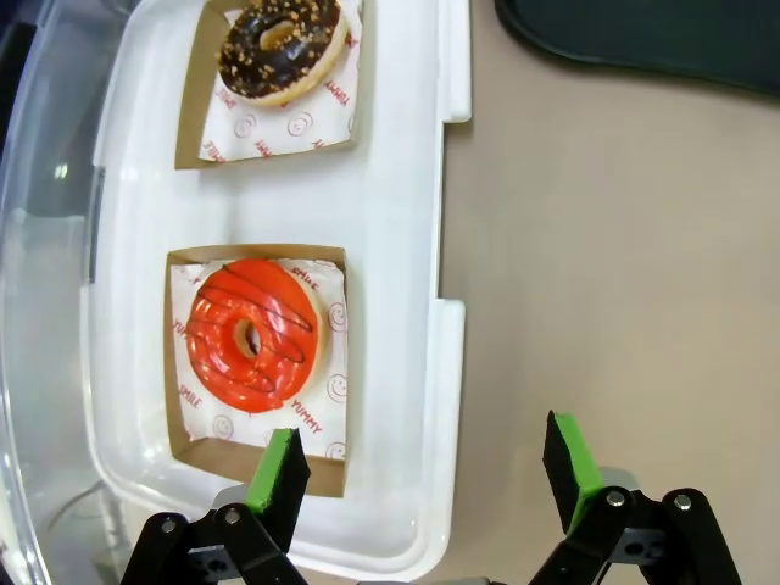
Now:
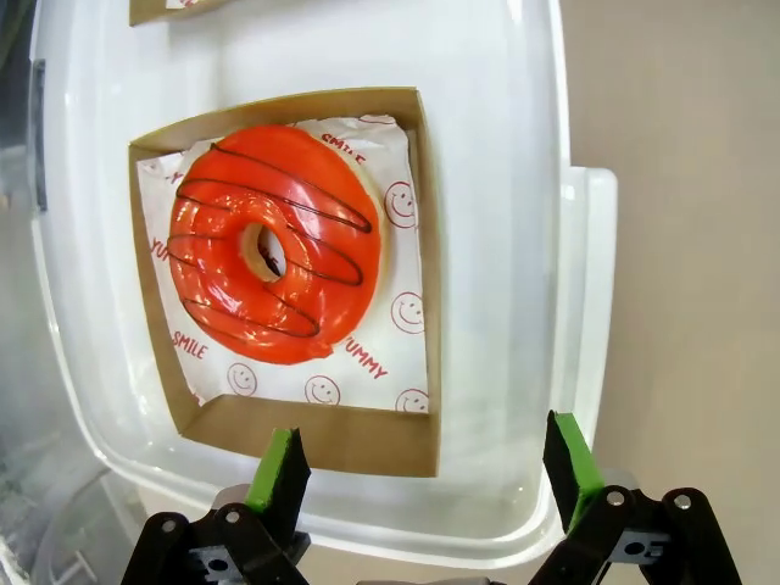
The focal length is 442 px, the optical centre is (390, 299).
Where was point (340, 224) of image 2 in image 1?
[295, 325]
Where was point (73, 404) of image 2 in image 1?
[88, 432]
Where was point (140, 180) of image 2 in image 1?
[172, 279]
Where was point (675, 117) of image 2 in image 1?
[525, 262]
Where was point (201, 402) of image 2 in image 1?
[192, 439]
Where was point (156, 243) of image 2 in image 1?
[178, 322]
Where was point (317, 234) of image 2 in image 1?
[280, 330]
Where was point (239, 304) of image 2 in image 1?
[228, 368]
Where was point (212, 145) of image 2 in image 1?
[223, 266]
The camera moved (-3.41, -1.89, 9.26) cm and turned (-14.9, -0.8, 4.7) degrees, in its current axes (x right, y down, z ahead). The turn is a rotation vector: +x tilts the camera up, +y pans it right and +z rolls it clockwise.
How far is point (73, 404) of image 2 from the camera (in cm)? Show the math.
Match in image 1: (88, 432)
Lens distortion: too large to triangulate
Depth by eye ≈ 24.1 cm
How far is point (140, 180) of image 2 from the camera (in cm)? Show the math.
Match in image 1: (172, 279)
Lens distortion: too large to triangulate
Depth by eye ≈ 16.9 cm
